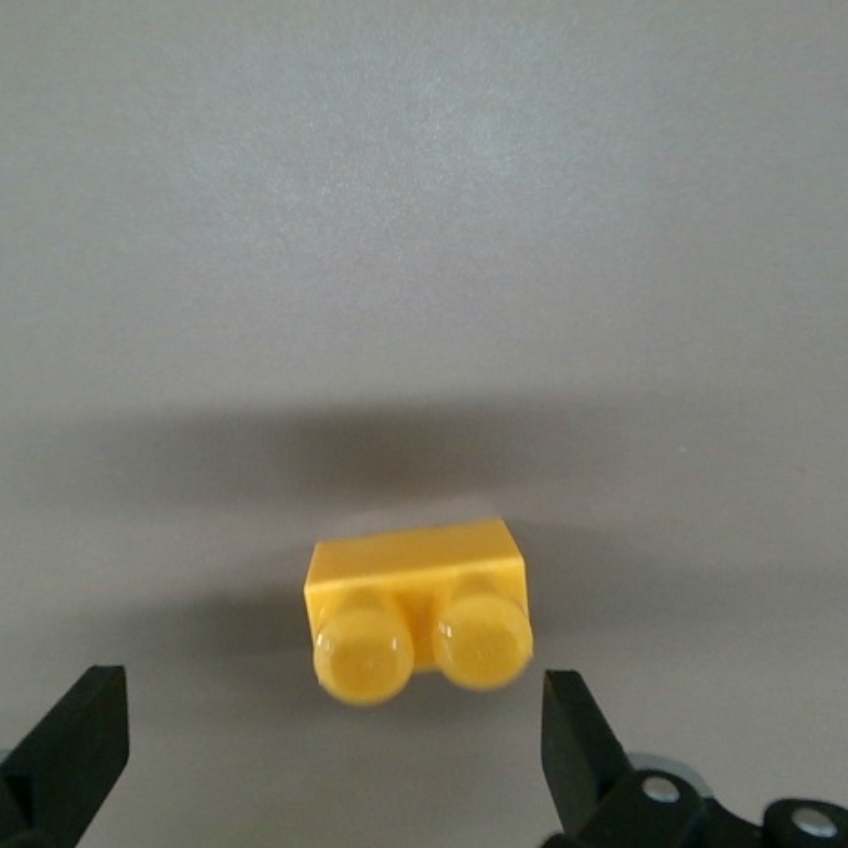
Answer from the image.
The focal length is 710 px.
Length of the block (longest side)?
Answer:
From one end to the other, the block is roughly 6.1 centimetres.
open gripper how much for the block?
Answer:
The true width of the block is 4.2 centimetres.
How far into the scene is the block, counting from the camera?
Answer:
The block sits 20.0 centimetres from the camera.
